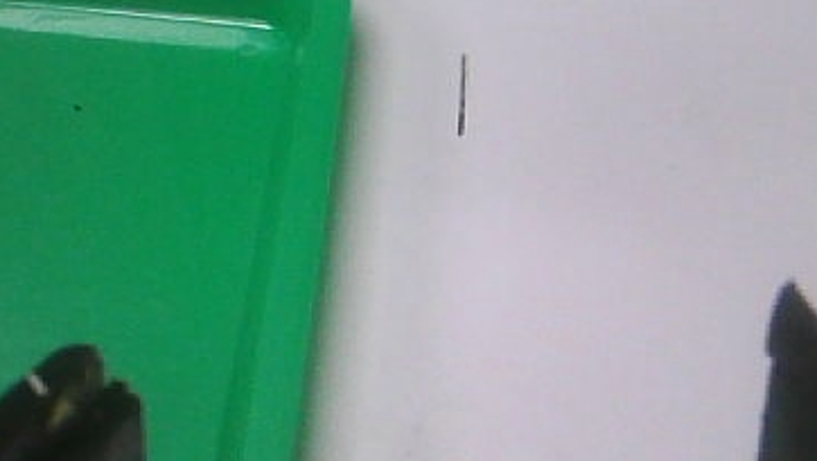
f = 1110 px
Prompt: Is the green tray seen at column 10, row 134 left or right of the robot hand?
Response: Left.

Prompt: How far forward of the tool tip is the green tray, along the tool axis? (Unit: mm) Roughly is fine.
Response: About 260 mm.

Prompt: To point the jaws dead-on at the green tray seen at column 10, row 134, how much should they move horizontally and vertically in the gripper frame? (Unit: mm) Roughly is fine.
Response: Left: 147 mm, down: 71 mm.

